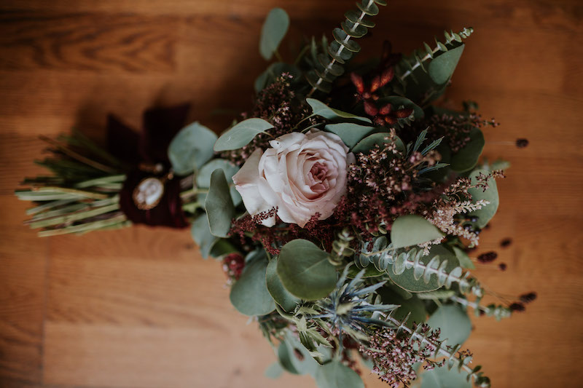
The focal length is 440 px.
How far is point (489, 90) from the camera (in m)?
0.527
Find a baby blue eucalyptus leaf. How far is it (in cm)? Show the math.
Location: (219, 204)
Endpoints: (218, 169), (220, 236)
Apparent span = √((220 - 218)² + (236 - 169)²) = 67 px
True span ≈ 5.6 cm
Depth = focal length · true span / apparent span = 440 · 5.6 / 67 = 36.8 cm
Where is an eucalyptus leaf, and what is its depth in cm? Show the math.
Location: (420, 282)
Endpoints: (398, 286), (454, 255)
Apparent span = √((454 - 398)² + (286 - 255)²) = 64 px
True span ≈ 4.8 cm
Depth = focal length · true span / apparent span = 440 · 4.8 / 64 = 33.0 cm
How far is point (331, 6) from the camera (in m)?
0.524
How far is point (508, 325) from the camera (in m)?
0.535
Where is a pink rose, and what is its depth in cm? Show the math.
Location: (295, 177)
Endpoints: (243, 196), (353, 156)
Apparent span = √((353 - 243)² + (196 - 156)²) = 117 px
True span ≈ 9.0 cm
Depth = focal length · true span / apparent span = 440 · 9.0 / 117 = 33.8 cm
